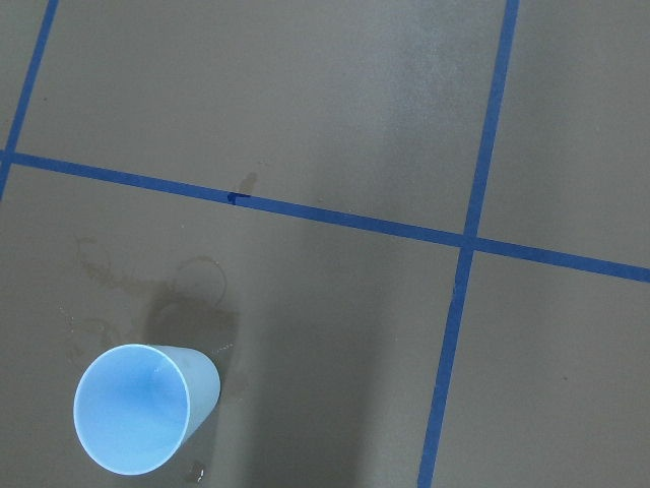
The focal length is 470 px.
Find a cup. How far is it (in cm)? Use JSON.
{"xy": [143, 397], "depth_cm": 35.7}
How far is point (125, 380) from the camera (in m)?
0.336
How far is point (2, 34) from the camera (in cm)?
42.2
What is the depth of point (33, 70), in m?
0.414
